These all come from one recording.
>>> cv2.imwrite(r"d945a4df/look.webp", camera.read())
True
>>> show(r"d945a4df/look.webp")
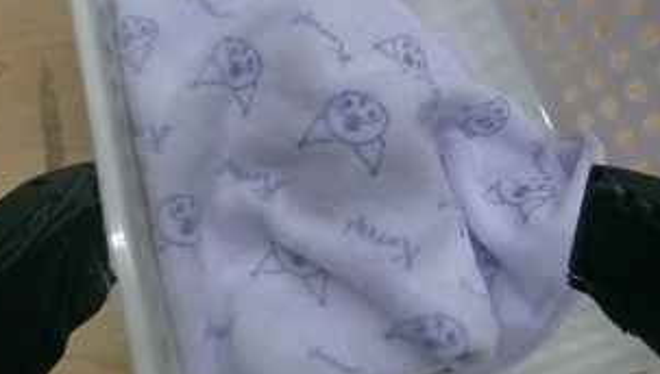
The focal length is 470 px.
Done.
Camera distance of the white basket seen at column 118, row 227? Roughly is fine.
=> 0.13m
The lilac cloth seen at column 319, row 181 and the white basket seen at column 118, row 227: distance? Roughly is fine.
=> 0.06m
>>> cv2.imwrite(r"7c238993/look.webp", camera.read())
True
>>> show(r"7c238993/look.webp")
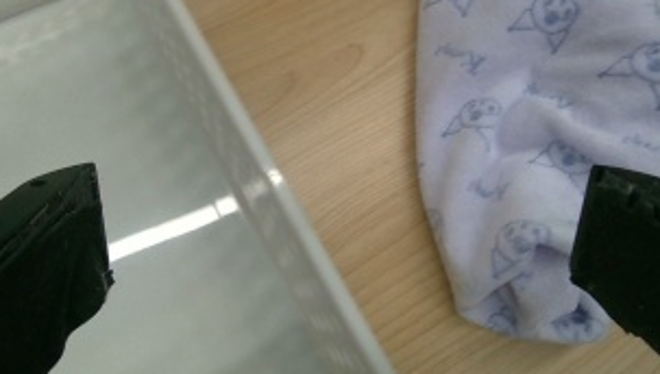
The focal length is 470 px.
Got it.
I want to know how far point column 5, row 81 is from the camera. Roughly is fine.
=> 0.23m
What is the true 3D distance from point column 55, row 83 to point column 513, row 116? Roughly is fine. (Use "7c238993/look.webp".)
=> 0.23m
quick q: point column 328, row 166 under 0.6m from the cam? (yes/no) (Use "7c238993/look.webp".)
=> yes
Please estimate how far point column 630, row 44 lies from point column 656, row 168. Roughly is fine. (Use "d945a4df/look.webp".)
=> 0.05m
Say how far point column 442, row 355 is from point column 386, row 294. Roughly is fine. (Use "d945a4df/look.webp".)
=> 0.03m
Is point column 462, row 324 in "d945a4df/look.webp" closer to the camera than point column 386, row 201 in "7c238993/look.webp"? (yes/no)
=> yes
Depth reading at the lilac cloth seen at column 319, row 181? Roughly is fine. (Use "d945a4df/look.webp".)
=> 0.16m
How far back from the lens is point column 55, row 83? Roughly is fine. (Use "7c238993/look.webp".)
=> 0.24m
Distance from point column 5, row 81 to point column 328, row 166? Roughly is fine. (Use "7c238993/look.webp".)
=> 0.18m
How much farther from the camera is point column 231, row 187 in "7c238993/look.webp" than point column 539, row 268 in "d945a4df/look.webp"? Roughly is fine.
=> 0.05m
